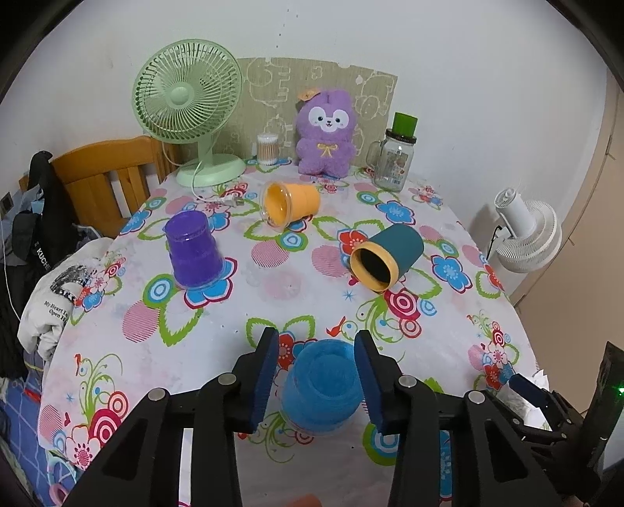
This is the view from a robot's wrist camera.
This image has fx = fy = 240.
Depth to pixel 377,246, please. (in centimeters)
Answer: About 28.3 centimeters.
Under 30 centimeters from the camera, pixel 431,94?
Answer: No.
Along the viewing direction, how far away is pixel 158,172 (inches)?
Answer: About 21.1 inches.
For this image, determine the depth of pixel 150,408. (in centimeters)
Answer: About 5.7 centimeters.
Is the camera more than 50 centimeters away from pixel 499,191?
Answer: Yes.
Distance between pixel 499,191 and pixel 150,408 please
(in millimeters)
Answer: About 1025 millimeters.
